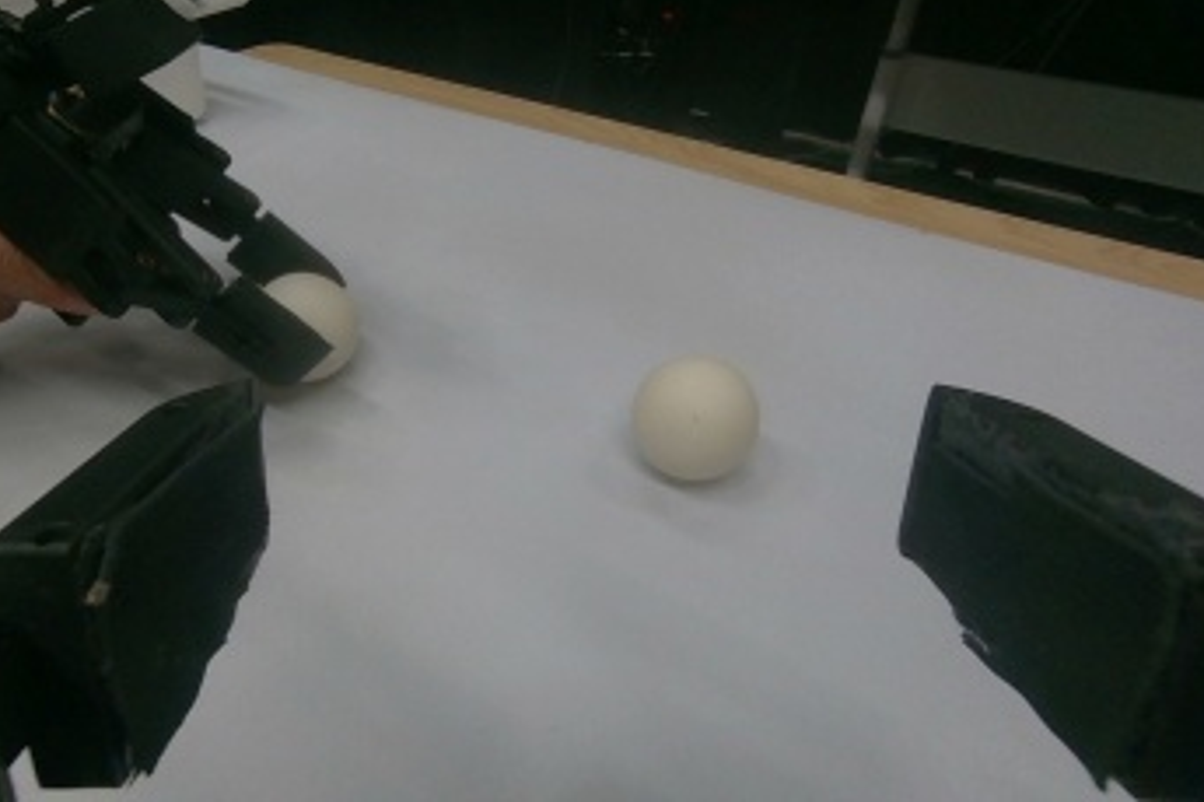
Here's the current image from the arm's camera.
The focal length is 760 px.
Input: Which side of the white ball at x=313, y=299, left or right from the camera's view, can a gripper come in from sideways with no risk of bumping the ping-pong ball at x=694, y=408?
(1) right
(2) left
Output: (2) left
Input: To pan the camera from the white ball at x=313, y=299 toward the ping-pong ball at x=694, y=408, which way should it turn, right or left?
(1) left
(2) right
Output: (2) right
